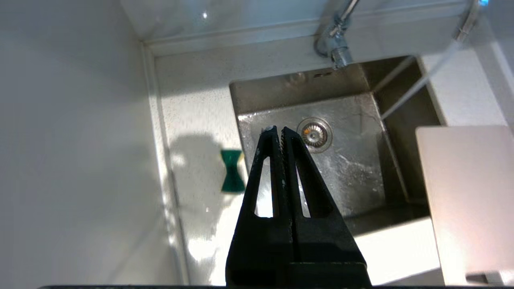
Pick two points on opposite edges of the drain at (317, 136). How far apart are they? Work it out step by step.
Actual size ≈ 11.6 cm
Opposite edges: (306, 119), (326, 149)
Size in the image = √((326 − 306)² + (149 − 119)²) = 36 px
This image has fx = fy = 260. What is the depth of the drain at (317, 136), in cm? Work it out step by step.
Depth = focal length × actual size / size in the image = 260 × 11.6 / 36 = 83.8 cm
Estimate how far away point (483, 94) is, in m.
0.695
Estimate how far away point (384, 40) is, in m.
0.732
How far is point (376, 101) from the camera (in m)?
0.870
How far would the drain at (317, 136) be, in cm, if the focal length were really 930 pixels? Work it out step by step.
Depth = focal length × actual size / size in the image = 930 × 11.6 / 36 = 299.7 cm
